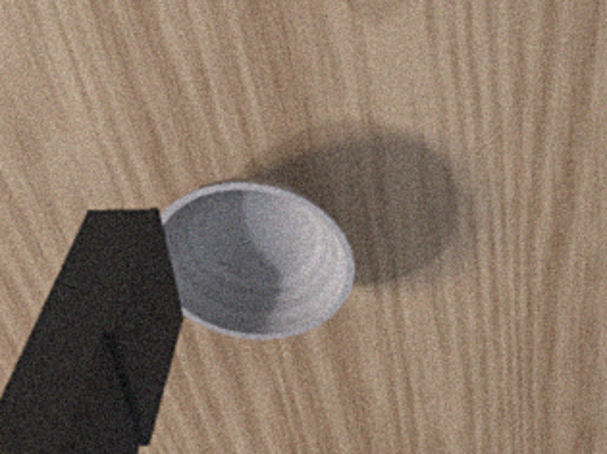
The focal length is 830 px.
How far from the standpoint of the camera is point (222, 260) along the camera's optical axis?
1.147ft

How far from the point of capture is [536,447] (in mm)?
416

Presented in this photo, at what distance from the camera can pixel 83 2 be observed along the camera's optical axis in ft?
0.942

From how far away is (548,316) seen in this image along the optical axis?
0.359 meters

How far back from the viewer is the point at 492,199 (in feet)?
1.058

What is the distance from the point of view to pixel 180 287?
1.119 ft

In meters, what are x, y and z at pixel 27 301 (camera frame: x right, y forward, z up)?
(-0.122, 0.381, -0.032)

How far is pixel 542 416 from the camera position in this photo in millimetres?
401

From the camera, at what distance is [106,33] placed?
294mm

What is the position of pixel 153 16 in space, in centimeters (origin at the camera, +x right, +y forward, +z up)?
(-5.2, 28.8, 7.3)

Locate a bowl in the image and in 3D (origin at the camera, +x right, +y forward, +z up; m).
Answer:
(257,258), at (-0.019, 0.348, -0.013)
